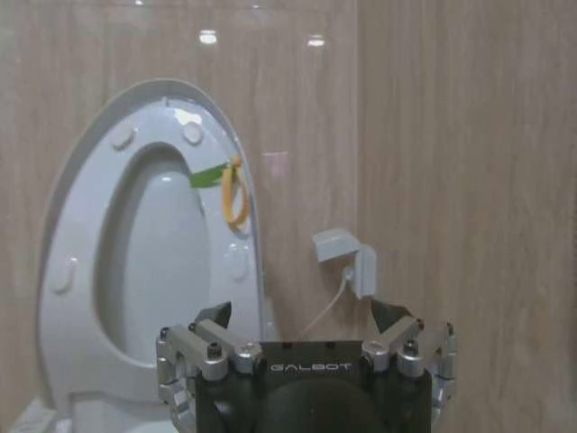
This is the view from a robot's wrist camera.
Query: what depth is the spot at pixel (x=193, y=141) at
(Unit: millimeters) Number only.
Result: 553
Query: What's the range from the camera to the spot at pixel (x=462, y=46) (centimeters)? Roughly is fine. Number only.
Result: 41
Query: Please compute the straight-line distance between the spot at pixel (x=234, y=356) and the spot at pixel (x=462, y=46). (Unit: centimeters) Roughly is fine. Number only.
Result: 45
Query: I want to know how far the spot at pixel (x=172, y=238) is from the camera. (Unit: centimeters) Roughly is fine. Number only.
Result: 57
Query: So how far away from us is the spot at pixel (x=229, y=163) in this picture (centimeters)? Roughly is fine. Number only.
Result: 54
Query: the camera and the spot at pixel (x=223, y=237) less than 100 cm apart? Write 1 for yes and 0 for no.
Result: 1
